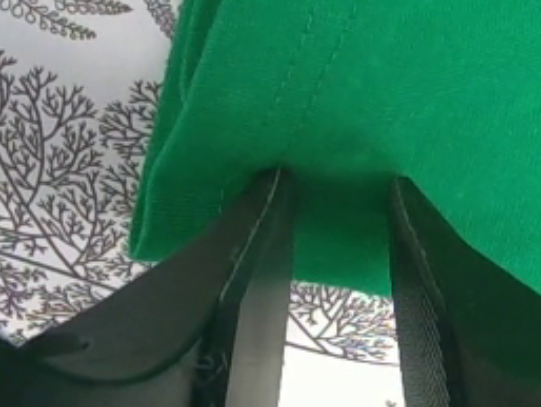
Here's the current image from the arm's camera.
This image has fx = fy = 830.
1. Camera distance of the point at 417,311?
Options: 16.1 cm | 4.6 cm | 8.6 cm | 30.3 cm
8.6 cm
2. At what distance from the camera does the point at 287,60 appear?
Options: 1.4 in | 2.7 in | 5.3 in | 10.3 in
5.3 in
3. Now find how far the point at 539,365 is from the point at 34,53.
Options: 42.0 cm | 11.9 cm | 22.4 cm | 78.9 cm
11.9 cm
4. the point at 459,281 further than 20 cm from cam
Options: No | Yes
No
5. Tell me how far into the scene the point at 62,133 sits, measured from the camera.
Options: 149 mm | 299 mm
149 mm
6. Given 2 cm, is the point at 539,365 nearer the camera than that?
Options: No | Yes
No
